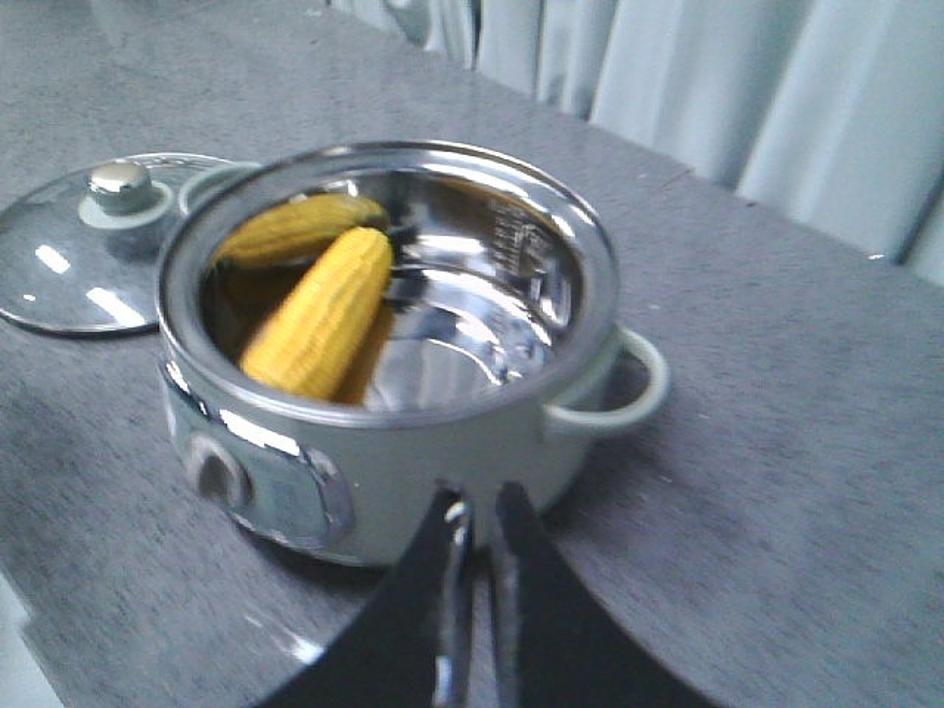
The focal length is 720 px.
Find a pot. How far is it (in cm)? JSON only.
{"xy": [506, 339], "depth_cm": 46.4}
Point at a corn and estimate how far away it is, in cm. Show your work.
Location: (303, 350)
Edge pixels: (292, 291), (366, 333)
Apparent size = sqrt((366 - 292)^2 + (333 - 291)^2) = 85 px
Physical size: about 4.9 cm
Distance = focal length * physical size / apparent size = 720 * 4.9 / 85 = 41.5 cm
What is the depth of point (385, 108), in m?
0.783
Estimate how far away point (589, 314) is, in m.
0.359
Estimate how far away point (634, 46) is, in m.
0.686
